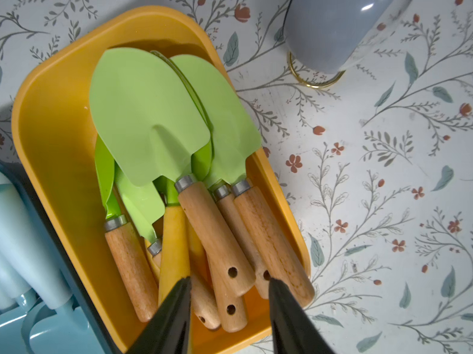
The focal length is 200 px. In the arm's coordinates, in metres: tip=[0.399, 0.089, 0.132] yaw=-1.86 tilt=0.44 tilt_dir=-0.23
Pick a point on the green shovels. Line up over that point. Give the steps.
Green shovels: at (149, 118)
Spot straight below the gripper: (235, 251)
Offset right in the picture ≈ -0.070 m
Offset up in the picture ≈ 0.092 m
Picture right, in the arm's axes = (cos(yaw), sin(yaw)) = (cos(-1.86), sin(-1.86)) = (-0.285, -0.958)
Picture up, in the arm's axes = (-sin(yaw), cos(yaw)) = (0.958, -0.285)
Move = offset right · picture right + offset up · picture up = -0.070 · (-0.285, -0.958) + 0.092 · (0.958, -0.285) = (0.108, 0.041) m
Goal = tip + move = (0.399, 0.089) + (0.108, 0.041) = (0.507, 0.130) m
Length of the move = √(0.108² + 0.041²) = 0.116 m
Lined up before the move (within 0.02 m)? 0.116 ≥ 0.02, so no
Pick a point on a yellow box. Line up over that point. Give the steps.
Yellow box: at (46, 124)
Spot straight below the gripper: (235, 251)
Offset right in the picture ≈ -0.156 m
Offset up in the picture ≈ 0.087 m
Picture right, in the arm's axes = (cos(yaw), sin(yaw)) = (cos(-1.86), sin(-1.86)) = (-0.285, -0.958)
Picture up, in the arm's axes = (-sin(yaw), cos(yaw)) = (0.958, -0.285)
Move = offset right · picture right + offset up · picture up = -0.156 · (-0.285, -0.958) + 0.087 · (0.958, -0.285) = (0.128, 0.125) m
Goal = tip + move = (0.399, 0.089) + (0.128, 0.125) = (0.527, 0.214) m
Length of the move = √(0.128² + 0.125²) = 0.179 m
Lined up before the move (within 0.02 m)? 0.179 ≥ 0.02, so no
